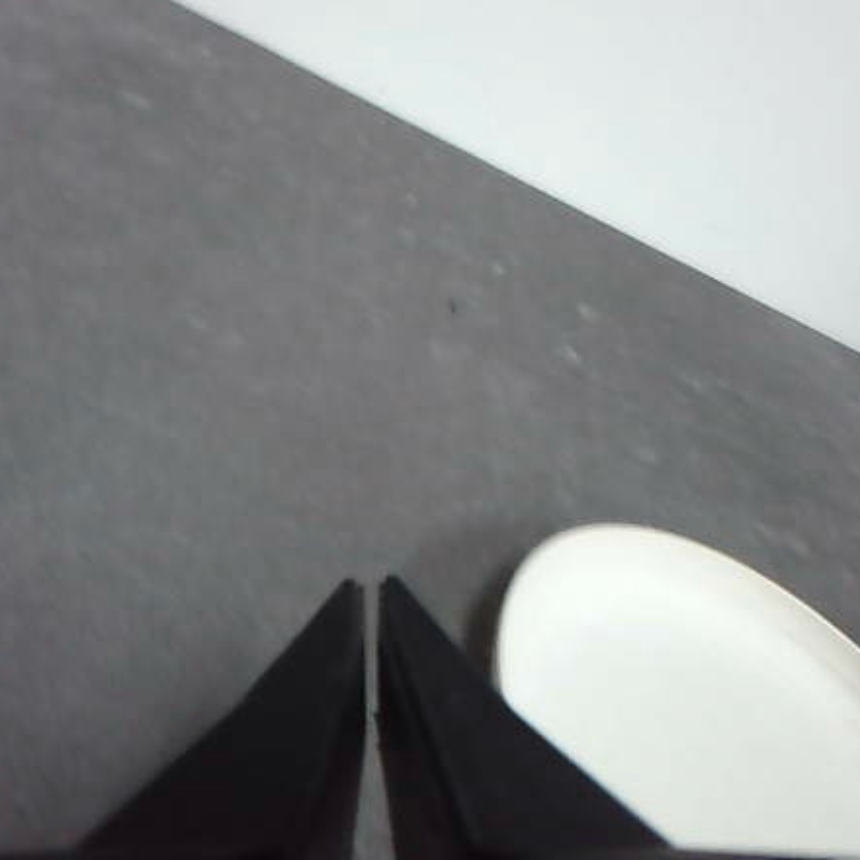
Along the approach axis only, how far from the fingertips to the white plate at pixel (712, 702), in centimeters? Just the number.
15.9
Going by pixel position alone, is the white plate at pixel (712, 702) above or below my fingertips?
below
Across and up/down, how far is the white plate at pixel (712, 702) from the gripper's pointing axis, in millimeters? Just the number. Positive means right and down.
+123, +148
